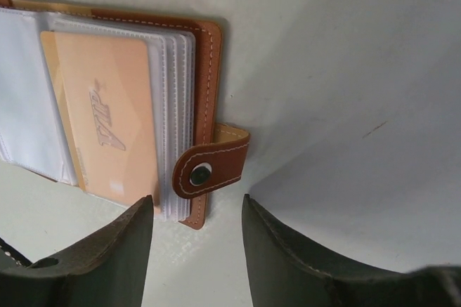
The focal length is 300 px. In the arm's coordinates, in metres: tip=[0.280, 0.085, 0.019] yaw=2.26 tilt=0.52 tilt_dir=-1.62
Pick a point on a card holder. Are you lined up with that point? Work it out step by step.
Card holder: at (216, 152)
Spot straight below the gripper: (201, 196)
Gap right in the picture ~ 0.015 m
Gap up in the picture ~ 0.041 m
Picture right, in the arm's axes = (cos(yaw), sin(yaw)) = (cos(2.26), sin(2.26)) = (-0.636, 0.772)
Picture up, in the arm's axes = (-sin(yaw), cos(yaw)) = (-0.772, -0.636)
Move = gap right * picture right + gap up * picture up = 0.015 * (-0.636, 0.772) + 0.041 * (-0.772, -0.636) = (-0.041, -0.014) m
Goal = tip + move = (0.280, 0.085) + (-0.041, -0.014) = (0.239, 0.071) m
Distance to move = sqrt((-0.041)**2 + (-0.014)**2) = 0.043 m
Lined up (within 0.02 m)? 0.043 >= 0.02, so no
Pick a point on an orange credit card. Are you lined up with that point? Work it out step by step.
Orange credit card: at (99, 68)
Spot straight below the gripper: (201, 196)
Gap right in the picture ~ -0.042 m
Gap up in the picture ~ 0.063 m
Picture right, in the arm's axes = (cos(yaw), sin(yaw)) = (cos(2.26), sin(2.26)) = (-0.636, 0.772)
Picture up, in the arm's axes = (-sin(yaw), cos(yaw)) = (-0.772, -0.636)
Move = gap right * picture right + gap up * picture up = -0.042 * (-0.636, 0.772) + 0.063 * (-0.772, -0.636) = (-0.022, -0.072) m
Goal = tip + move = (0.280, 0.085) + (-0.022, -0.072) = (0.258, 0.013) m
Distance to move = sqrt((-0.022)**2 + (-0.072)**2) = 0.075 m
Lined up (within 0.02 m)? 0.075 >= 0.02, so no
